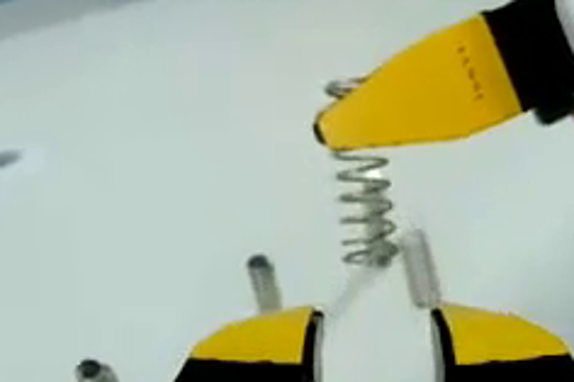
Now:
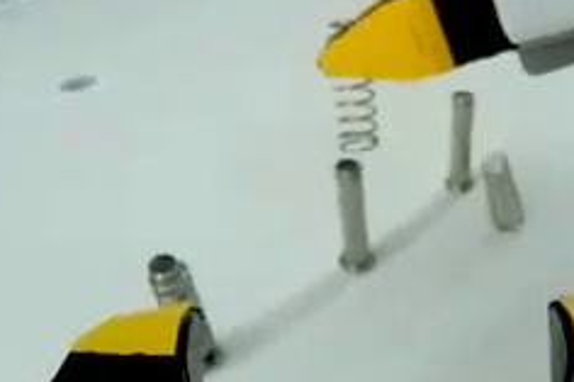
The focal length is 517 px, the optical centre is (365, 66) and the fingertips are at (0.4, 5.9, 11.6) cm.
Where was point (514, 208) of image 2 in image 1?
[431, 289]
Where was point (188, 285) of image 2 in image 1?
out of view
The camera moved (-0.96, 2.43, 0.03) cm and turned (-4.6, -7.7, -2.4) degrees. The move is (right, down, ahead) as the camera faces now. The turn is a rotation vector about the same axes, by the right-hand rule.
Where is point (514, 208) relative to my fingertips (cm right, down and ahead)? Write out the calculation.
In image 1: (431, 289)
Lens distortion: too large to triangulate
Estimated depth ≈ 25.3 cm
Right of the camera ≈ 7.7 cm
Down from the camera ≈ 7.4 cm
From the fingertips = (right, down, depth) - fingertips = (7.7, 7.4, 25.3) - (0.4, 5.9, 11.6) = (7.3, 1.5, 13.7) cm
If I closed now, would that point be between the fingertips? no
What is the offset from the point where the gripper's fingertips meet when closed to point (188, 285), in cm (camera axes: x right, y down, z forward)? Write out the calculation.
In image 1: out of view, so can't triangulate
Estimated depth ≈ 16.5 cm
Right of the camera ≈ -6.3 cm
Down from the camera ≈ 7.8 cm
From the fingertips = (right, down, depth) - fingertips = (-6.3, 7.8, 16.5) - (0.4, 5.9, 11.6) = (-6.7, 1.9, 4.9) cm
If I closed now, would that point be between the fingertips? no
